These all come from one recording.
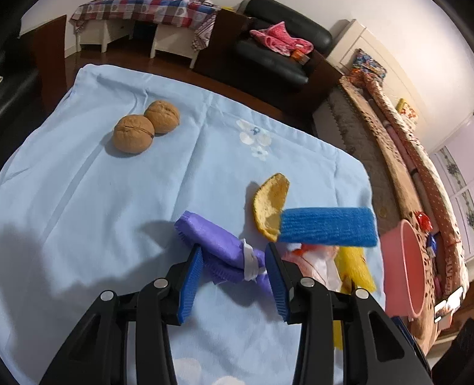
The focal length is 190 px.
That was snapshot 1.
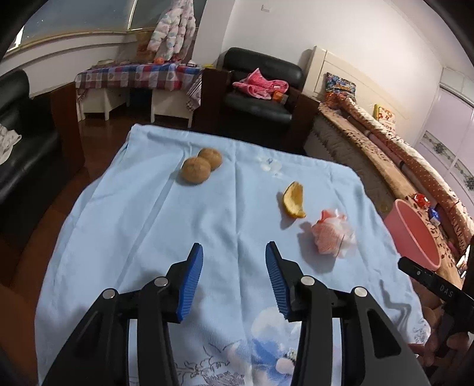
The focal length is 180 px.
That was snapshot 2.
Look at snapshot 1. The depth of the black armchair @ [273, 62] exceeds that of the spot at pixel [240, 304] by 86.1 cm.
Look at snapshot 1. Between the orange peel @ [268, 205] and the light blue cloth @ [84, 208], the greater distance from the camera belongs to the orange peel.
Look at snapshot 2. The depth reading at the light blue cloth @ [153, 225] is 17.9 cm.
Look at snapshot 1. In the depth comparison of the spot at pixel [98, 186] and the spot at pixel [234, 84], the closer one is the spot at pixel [98, 186].
